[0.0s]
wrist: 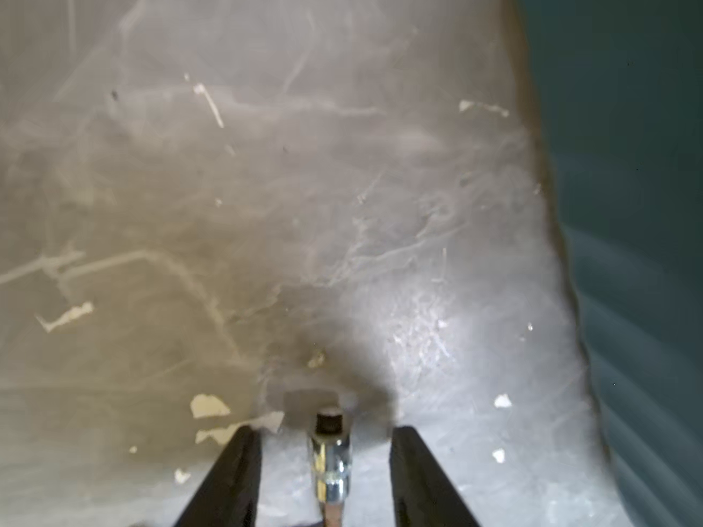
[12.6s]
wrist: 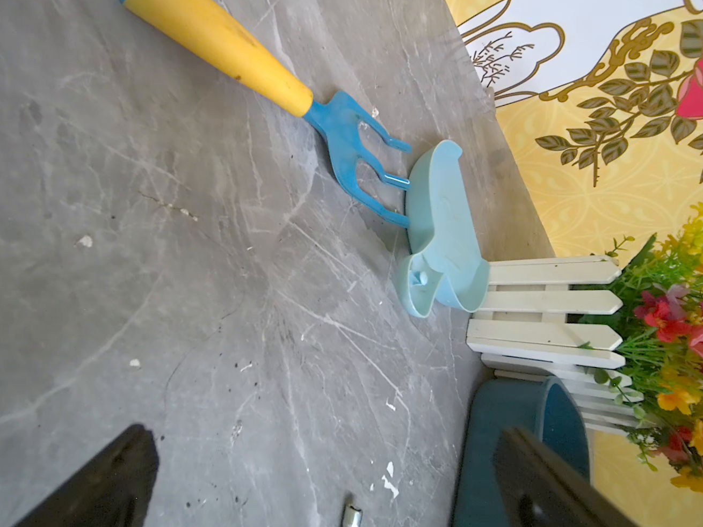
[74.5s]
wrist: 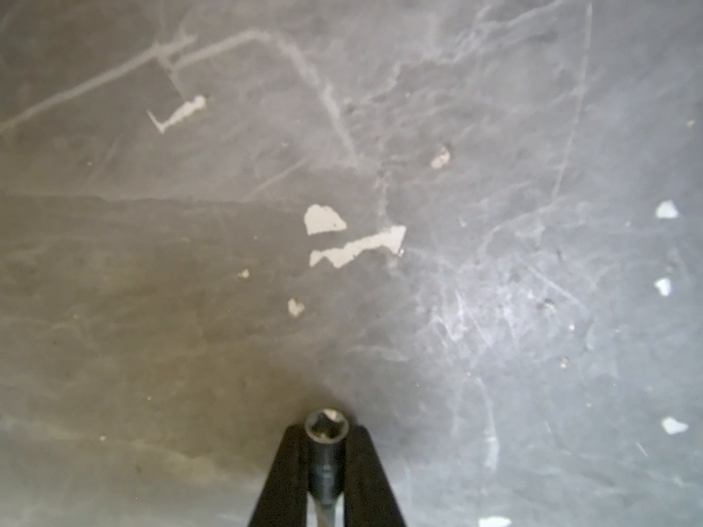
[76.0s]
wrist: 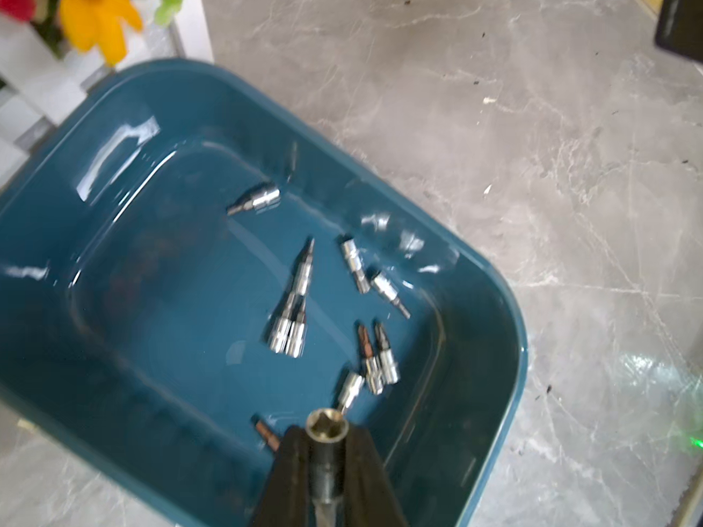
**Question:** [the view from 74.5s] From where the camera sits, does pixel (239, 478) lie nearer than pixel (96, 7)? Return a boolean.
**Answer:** false

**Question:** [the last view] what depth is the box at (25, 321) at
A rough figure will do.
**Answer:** That's 161 millimetres.

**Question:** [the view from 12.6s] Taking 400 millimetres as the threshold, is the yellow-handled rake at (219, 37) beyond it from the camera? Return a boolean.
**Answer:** false

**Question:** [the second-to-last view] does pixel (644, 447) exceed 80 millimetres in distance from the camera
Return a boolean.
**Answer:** true

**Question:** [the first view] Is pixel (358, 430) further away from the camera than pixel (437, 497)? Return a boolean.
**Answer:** true

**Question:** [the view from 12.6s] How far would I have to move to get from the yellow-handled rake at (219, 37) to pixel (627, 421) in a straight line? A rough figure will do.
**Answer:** approx 477 millimetres

